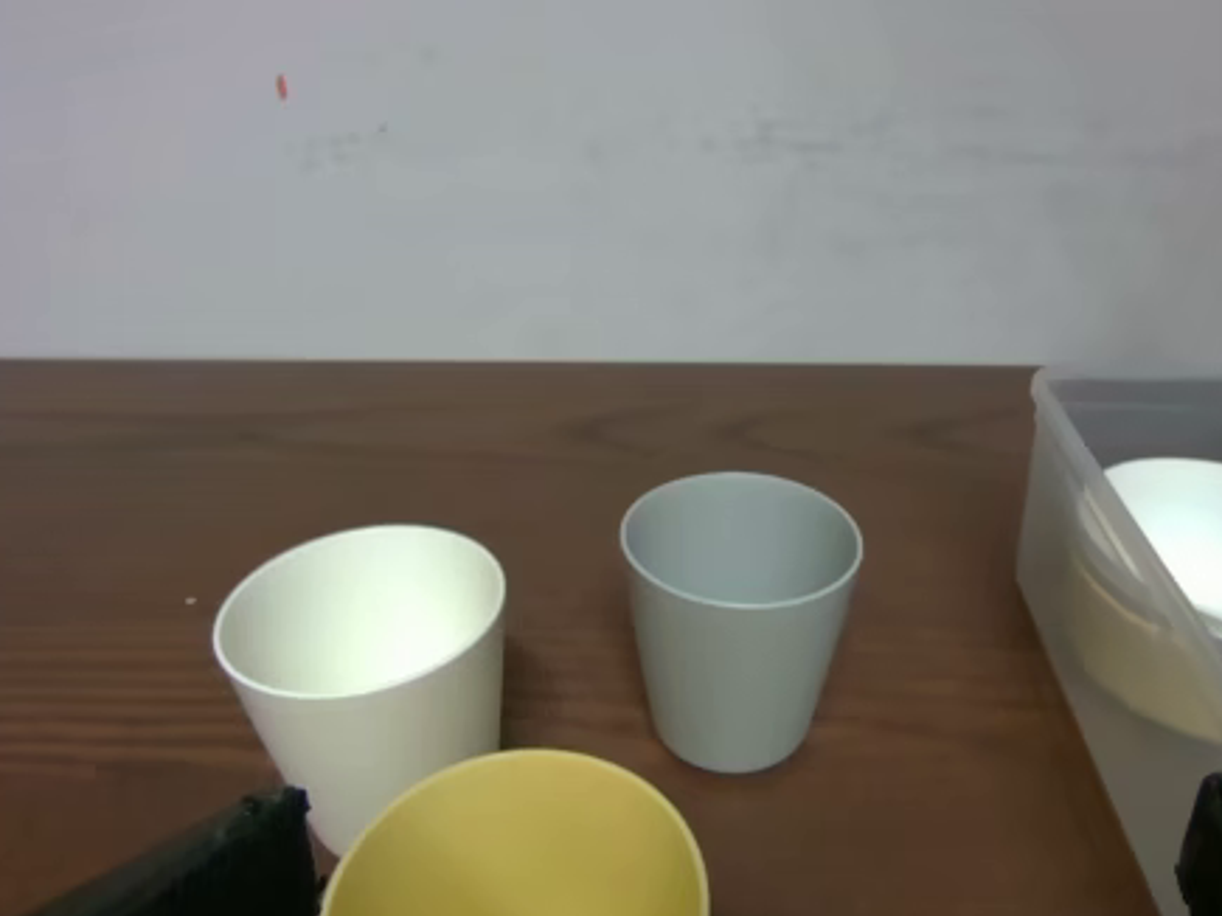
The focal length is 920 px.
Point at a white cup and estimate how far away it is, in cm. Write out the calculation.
Location: (740, 543)
Opposite edges: (741, 473), (741, 771)
Apparent span = 771 - 473 = 298 px
Actual span ≈ 10.2 cm
Distance from the camera = focal length · actual span / apparent span = 920 · 10.2 / 298 = 31.5 cm
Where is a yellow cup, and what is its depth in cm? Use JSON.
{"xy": [515, 894], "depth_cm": 22.7}
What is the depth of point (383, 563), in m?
0.286
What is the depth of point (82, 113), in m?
0.500
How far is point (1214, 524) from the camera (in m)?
0.375
